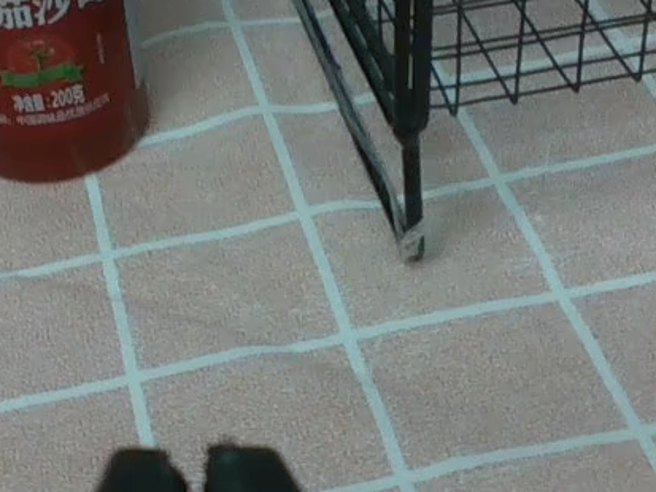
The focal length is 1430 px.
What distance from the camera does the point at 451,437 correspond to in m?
0.30

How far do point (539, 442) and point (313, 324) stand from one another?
0.183 feet

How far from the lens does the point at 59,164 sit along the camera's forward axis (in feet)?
1.17

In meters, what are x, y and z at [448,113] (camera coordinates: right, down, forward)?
(0.031, -0.034, 0.376)

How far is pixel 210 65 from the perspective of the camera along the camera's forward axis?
1.292ft

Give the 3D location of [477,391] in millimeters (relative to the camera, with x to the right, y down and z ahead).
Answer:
(31, 31, 310)

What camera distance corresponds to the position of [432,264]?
13.28 inches

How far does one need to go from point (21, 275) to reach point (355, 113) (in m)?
0.10

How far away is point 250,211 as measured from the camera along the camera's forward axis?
351 millimetres

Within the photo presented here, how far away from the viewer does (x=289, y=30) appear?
1.331 ft

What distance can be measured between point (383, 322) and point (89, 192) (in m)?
0.09

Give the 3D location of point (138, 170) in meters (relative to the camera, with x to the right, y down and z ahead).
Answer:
(-0.048, -0.019, 0.362)

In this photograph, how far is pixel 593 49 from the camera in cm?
39.6

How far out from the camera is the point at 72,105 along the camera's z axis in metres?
0.34

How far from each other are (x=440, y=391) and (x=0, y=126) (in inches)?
4.94

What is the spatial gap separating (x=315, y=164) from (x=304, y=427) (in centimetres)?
8.5

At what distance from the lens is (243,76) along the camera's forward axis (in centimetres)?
39.0
